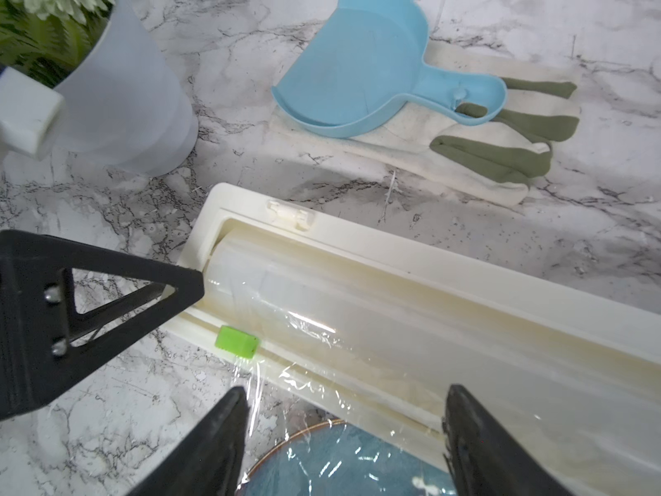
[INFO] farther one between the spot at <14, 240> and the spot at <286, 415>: the spot at <286, 415>
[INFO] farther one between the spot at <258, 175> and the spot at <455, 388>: the spot at <258, 175>
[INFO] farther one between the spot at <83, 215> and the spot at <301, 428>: the spot at <83, 215>
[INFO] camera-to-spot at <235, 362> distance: 6 in
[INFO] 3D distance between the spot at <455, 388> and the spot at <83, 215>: 15 in
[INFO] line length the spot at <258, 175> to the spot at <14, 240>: 8 in
